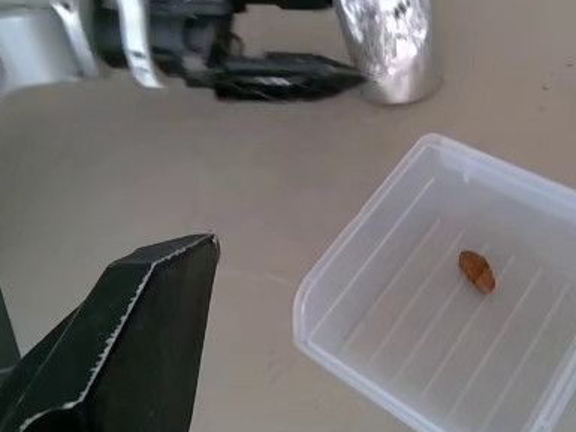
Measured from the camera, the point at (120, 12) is 28.5 centimetres away.
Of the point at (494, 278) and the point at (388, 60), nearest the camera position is the point at (494, 278).
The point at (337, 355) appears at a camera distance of 25.7 centimetres.
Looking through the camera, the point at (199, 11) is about 28.2 centimetres away.
